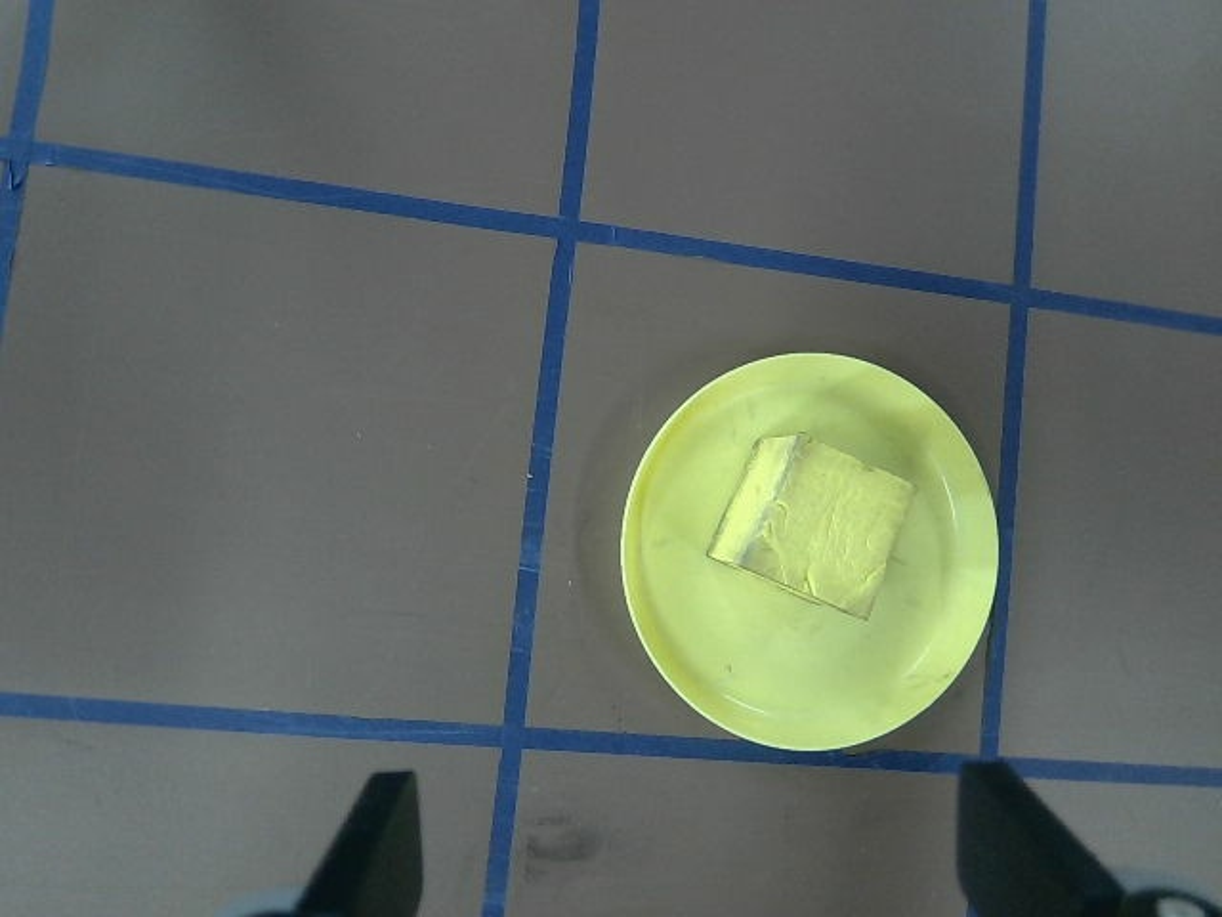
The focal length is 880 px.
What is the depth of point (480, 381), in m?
0.41
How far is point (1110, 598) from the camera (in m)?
0.45
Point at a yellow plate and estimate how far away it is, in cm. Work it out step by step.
Pixel: (787, 673)
Edges: (674, 687), (946, 414)
Span in the image = sqrt((946 - 674)^2 + (687 - 414)^2) = 385 px
Physical span: about 18.3 cm
Distance from the camera = focal length * physical span / span in the image = 880 * 18.3 / 385 = 41.8 cm
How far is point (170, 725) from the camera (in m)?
0.38
